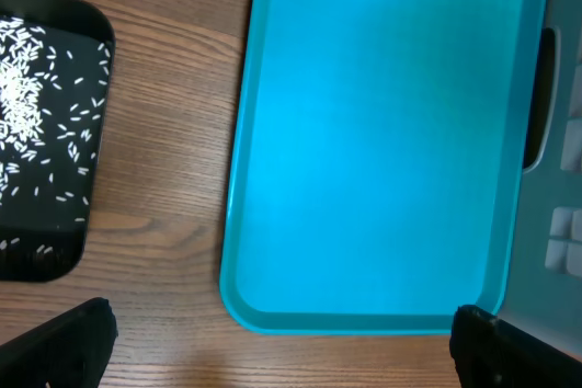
Is the black tray at [33, 218] positioned to the left or right of the gripper in this frame?
A: right
B: left
B
Would the hand remain short of the black tray at [33, 218] following a 10 cm forward move along its axis?
A: Yes
B: No
A
